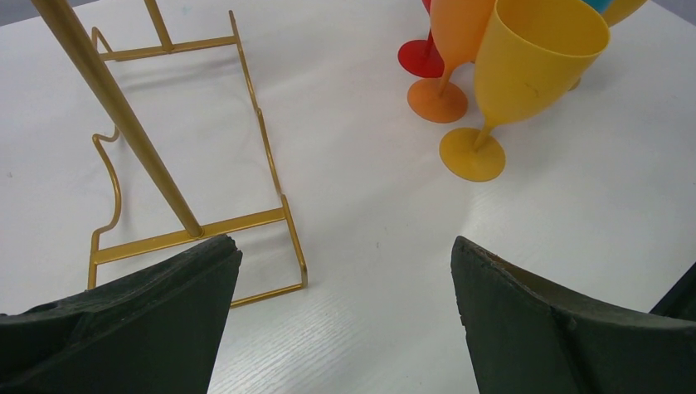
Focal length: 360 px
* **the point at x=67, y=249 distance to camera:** 324 mm
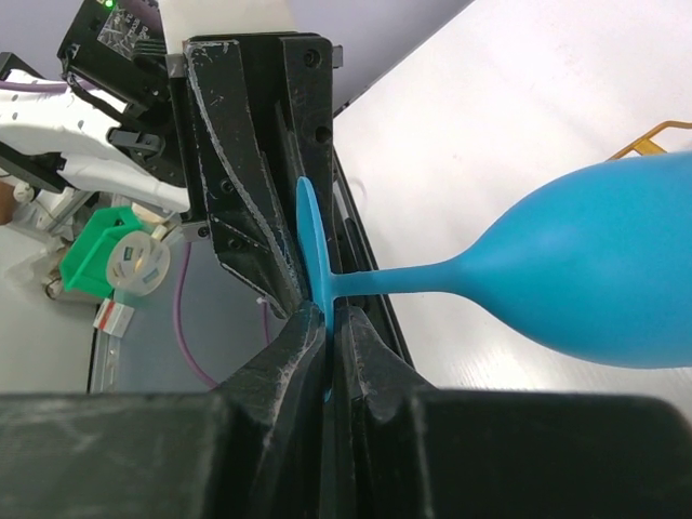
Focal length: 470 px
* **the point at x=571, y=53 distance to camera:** 485 mm
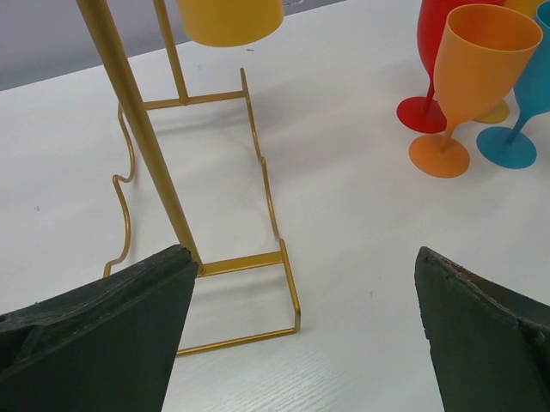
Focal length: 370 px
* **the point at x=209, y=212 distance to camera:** 415 mm
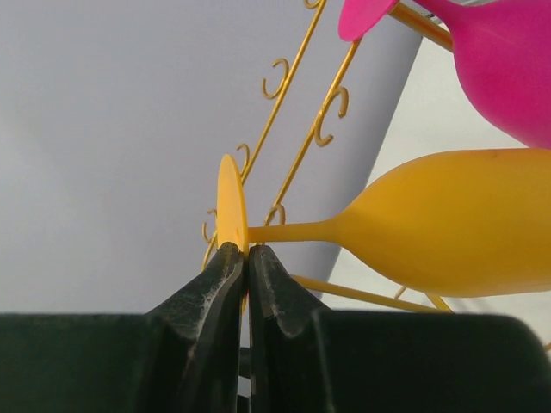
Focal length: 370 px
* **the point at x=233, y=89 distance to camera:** 661 mm
